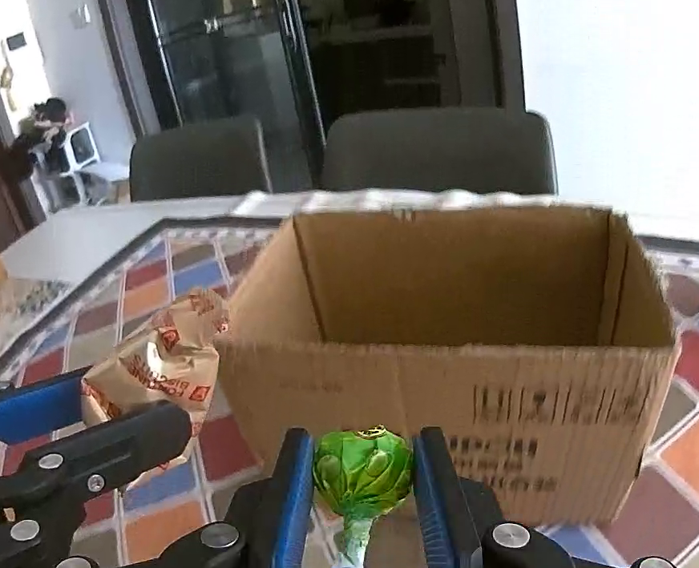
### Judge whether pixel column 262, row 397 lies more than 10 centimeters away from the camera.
yes

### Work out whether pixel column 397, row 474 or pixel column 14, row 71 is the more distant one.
pixel column 14, row 71

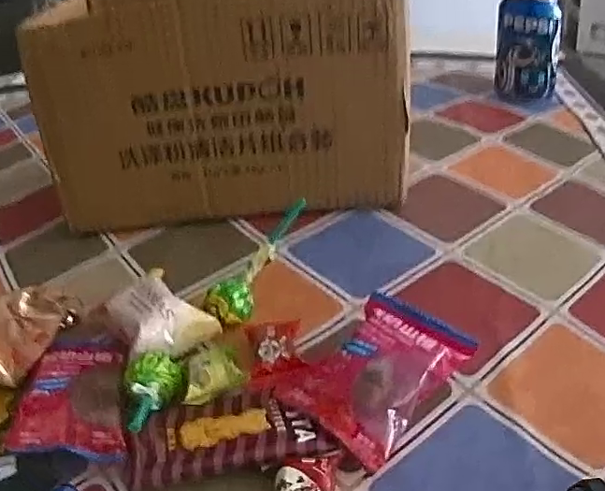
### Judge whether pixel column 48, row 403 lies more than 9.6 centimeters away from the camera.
yes

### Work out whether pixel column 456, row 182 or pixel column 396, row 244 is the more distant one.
pixel column 456, row 182

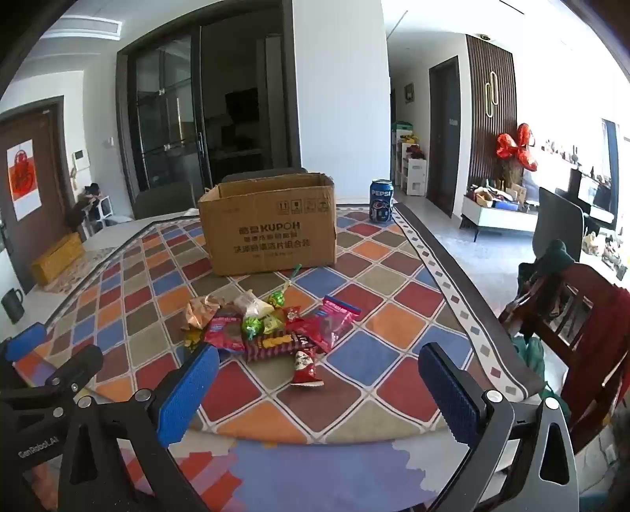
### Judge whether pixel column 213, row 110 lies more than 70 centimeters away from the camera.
yes

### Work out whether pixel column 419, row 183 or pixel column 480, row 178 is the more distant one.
pixel column 419, row 183

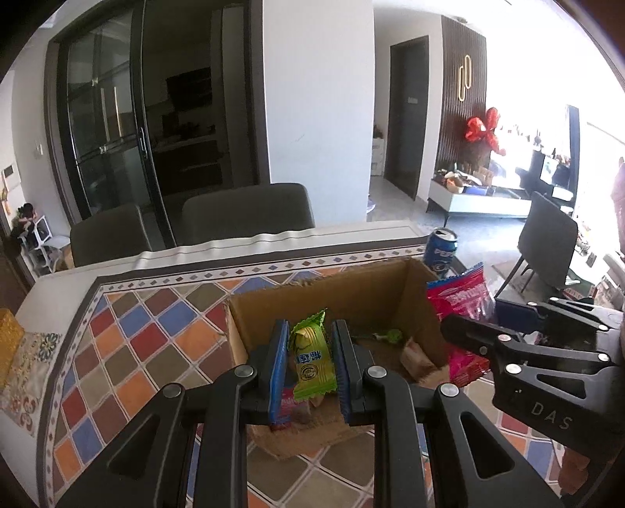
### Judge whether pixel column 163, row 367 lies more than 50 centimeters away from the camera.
no

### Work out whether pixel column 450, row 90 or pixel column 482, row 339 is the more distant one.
pixel column 450, row 90

